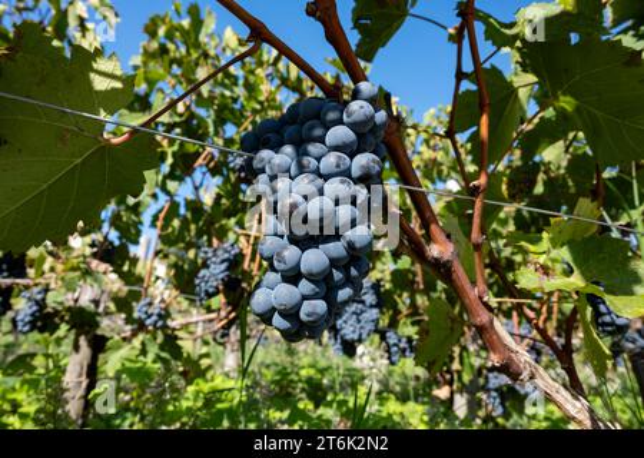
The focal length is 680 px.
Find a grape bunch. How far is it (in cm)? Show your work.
Pixel: (316, 206)
Edge pixels: (296, 341), (331, 100)
Size in pixels = √((331 - 296)² + (341 - 100)²) = 244 px
Physical size ≈ 15.5 cm
Distance from the camera = focal length × physical size / size in pixels = 680 × 15.5 / 244 = 43.2 cm
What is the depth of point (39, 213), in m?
0.473
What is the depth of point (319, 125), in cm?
44.7
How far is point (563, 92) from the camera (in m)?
0.566
